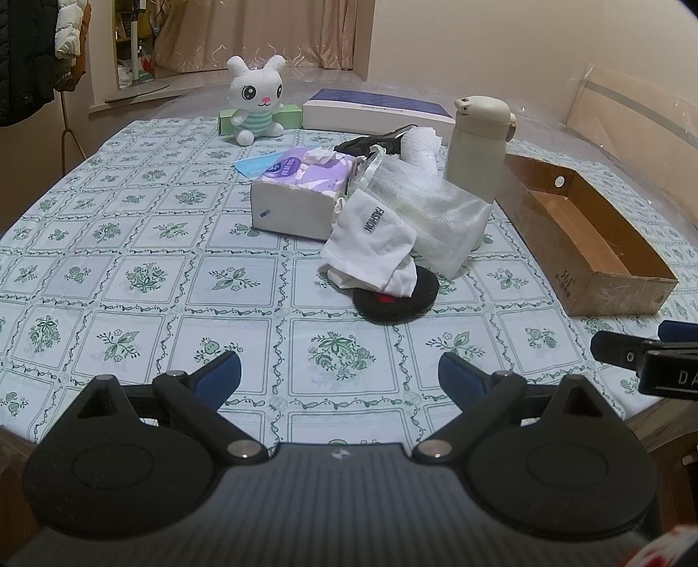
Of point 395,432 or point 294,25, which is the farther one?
point 294,25

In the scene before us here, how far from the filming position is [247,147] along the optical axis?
1.946 feet

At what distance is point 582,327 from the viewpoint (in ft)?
0.95

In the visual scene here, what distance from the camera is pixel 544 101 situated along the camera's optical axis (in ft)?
4.49

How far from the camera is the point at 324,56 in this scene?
177.5 cm

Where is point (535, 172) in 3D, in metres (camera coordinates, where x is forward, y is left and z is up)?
(0.526, -0.378, 0.203)

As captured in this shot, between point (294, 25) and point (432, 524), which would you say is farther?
point (294, 25)

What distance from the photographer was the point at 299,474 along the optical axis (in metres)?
0.05

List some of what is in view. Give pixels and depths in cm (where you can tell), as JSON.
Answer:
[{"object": "cream flask", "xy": [475, 144], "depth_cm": 30.3}, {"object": "white mesh bag", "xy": [432, 213]}, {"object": "blue face mask", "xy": [257, 163], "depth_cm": 51.6}, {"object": "white sock marked FASHION", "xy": [371, 246], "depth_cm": 30.8}, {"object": "white plush rabbit", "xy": [257, 100], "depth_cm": 55.1}, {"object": "green box", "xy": [288, 115], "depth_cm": 67.2}]

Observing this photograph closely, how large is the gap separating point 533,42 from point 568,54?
0.26 m

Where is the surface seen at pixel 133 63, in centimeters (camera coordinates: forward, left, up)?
(119.7, 111.7, 114.8)

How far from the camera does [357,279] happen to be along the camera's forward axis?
0.29 metres

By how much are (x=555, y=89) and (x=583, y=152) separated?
684 millimetres

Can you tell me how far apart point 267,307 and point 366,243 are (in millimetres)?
110

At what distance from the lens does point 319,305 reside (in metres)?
0.30

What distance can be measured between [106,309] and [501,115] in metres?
0.45

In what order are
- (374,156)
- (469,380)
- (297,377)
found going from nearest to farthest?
1. (469,380)
2. (297,377)
3. (374,156)

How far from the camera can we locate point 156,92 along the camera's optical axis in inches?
48.73
